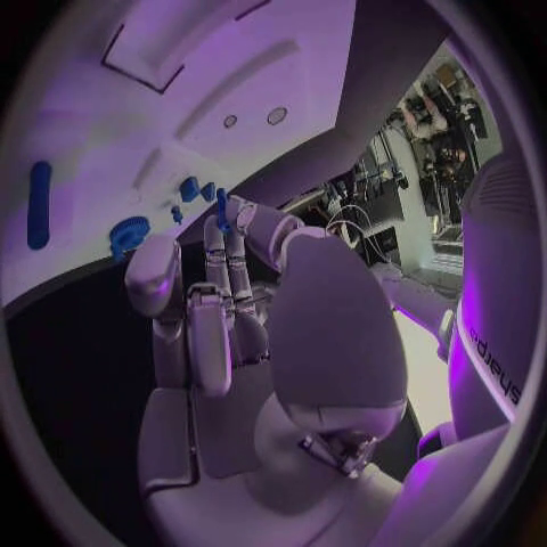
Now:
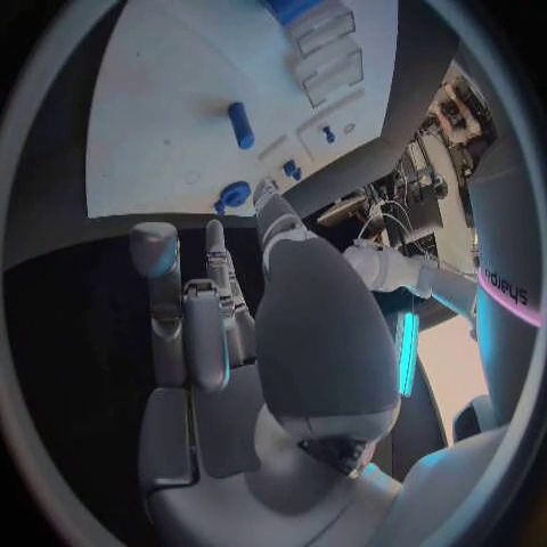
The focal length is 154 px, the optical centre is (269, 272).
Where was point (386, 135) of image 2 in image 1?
[345, 127]
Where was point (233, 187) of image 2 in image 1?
[121, 227]
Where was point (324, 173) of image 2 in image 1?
[259, 178]
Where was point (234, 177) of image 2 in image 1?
[115, 217]
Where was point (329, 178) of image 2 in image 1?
[270, 182]
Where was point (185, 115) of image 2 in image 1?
out of view
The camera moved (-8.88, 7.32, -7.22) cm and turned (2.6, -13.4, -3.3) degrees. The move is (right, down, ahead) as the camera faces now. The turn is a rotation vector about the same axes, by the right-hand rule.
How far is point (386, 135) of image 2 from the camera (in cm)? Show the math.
In image 1: (345, 127)
Lens distortion: too large to triangulate
Estimated depth ≈ 23.9 cm
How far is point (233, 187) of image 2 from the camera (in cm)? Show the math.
In image 1: (121, 227)
Lens distortion: too large to triangulate
Estimated depth ≈ 25.5 cm
